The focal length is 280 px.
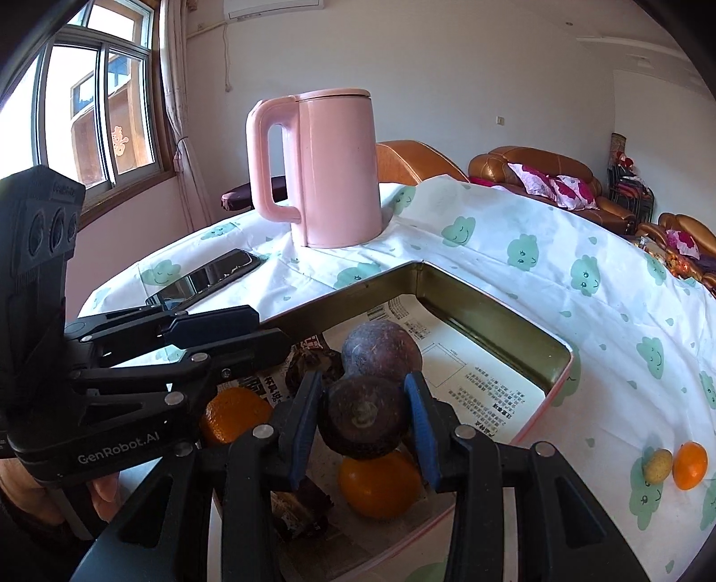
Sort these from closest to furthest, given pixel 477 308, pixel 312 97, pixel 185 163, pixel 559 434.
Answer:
pixel 559 434
pixel 477 308
pixel 312 97
pixel 185 163

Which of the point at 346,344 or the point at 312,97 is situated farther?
the point at 312,97

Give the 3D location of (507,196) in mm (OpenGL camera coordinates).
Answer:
(219, 169, -347)

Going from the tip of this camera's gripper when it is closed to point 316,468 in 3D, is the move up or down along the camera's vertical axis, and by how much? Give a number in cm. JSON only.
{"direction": "down", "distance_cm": 5.3}

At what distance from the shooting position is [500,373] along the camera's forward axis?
0.579ft

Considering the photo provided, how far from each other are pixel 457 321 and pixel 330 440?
161 millimetres

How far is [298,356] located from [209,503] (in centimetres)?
12.4

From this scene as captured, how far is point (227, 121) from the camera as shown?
5.323ft

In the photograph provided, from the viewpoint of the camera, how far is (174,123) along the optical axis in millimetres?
1255

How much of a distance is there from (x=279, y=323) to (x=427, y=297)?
13.2 centimetres

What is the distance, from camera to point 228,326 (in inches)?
5.74

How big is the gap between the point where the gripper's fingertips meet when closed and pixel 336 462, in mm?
53

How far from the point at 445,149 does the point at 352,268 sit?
8.160ft

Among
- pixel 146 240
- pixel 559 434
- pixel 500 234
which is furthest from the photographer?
pixel 146 240

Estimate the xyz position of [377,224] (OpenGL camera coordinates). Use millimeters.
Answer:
(24, 122, -384)

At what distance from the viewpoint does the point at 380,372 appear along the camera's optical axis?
5.45 inches

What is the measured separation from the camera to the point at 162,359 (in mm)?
197

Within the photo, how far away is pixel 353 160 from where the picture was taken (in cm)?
31.2

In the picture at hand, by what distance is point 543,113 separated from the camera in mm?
1992

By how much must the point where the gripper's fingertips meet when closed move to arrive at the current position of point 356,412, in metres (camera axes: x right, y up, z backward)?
(-0.003, -0.003, 0.030)

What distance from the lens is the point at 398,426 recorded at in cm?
9.4

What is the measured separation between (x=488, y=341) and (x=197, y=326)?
20.3 cm

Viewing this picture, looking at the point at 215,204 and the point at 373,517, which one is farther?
the point at 215,204

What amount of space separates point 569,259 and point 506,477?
1.081 feet

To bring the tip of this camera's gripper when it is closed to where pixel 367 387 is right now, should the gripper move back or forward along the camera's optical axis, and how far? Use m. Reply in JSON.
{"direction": "back", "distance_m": 0.023}

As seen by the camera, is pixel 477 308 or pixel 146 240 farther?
pixel 146 240

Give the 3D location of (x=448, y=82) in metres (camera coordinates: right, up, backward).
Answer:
(0.794, 2.060, -1.779)
